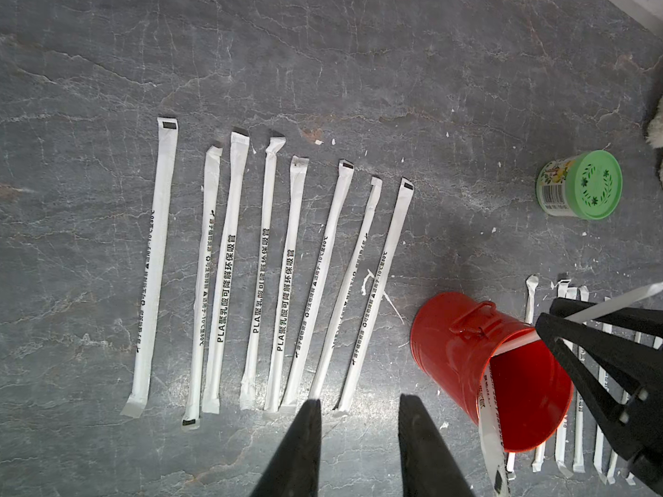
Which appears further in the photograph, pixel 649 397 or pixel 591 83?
pixel 591 83

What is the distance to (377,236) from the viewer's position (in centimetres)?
31.6

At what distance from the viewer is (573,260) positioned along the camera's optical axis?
369 millimetres

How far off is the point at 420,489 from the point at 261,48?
310mm

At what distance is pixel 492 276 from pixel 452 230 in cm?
7.4

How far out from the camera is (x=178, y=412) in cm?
29.6

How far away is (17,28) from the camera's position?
249 millimetres

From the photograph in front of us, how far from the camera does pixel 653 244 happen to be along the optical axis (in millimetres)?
395

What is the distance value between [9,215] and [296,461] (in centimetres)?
30.5

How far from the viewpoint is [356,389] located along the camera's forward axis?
0.327 metres

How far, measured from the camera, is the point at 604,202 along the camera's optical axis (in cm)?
30.9

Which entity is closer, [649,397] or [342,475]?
[649,397]

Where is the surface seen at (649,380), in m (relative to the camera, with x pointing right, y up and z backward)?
(0.165, -0.064, -0.149)

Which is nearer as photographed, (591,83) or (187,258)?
(187,258)

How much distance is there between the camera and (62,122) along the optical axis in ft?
0.851

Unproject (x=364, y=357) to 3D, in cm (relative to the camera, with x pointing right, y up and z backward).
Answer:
(3.5, -10.4, -32.3)

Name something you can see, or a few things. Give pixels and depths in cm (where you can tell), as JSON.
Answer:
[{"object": "green-lidded jar", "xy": [582, 190], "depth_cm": 30.2}, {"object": "upright straw", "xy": [613, 305]}]

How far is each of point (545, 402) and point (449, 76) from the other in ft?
0.995
